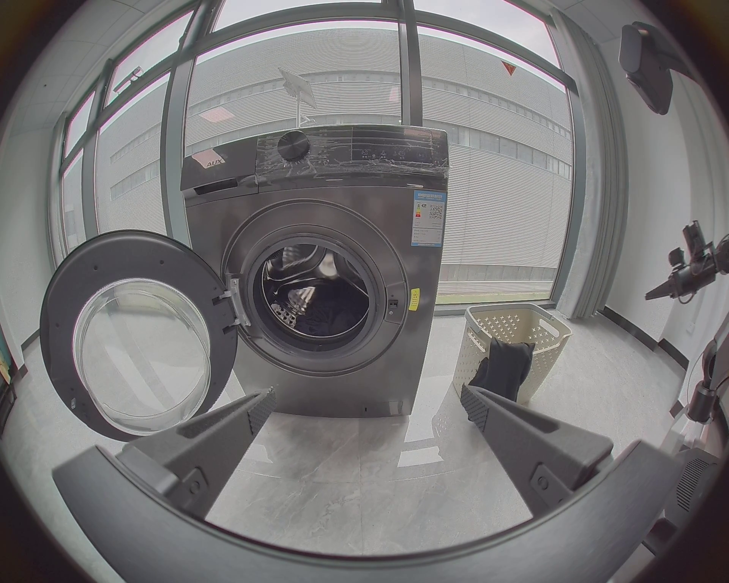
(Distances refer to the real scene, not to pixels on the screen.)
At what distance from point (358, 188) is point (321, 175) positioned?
0.244ft

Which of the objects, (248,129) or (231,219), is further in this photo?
(248,129)

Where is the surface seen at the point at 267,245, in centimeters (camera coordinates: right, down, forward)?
(-20.7, -9.7, 39.1)

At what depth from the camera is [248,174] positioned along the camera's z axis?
12.40 inches

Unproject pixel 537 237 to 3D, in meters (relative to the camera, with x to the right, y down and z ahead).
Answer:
(1.316, -0.404, 1.171)

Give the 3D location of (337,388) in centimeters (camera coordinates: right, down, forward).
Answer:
(-8.3, 29.4, 55.3)

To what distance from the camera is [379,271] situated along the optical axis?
420mm

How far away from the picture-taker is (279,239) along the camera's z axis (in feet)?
1.268

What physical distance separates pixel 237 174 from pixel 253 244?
0.151m

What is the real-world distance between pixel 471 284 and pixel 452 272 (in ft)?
0.607

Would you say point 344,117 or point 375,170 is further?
point 344,117

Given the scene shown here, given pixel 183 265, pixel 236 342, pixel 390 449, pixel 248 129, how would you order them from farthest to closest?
pixel 248 129 → pixel 390 449 → pixel 236 342 → pixel 183 265

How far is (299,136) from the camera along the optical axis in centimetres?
29.3

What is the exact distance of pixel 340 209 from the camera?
362 mm

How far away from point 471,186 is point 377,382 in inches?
47.43

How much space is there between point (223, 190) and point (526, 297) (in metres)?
1.963

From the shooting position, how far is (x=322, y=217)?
371mm

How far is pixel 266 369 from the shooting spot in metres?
0.526

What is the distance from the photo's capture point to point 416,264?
0.405m

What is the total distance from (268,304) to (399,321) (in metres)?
0.359

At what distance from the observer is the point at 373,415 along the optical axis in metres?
0.618

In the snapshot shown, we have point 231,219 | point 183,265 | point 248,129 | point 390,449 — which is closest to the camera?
point 183,265

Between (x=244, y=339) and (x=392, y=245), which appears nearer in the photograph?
(x=392, y=245)
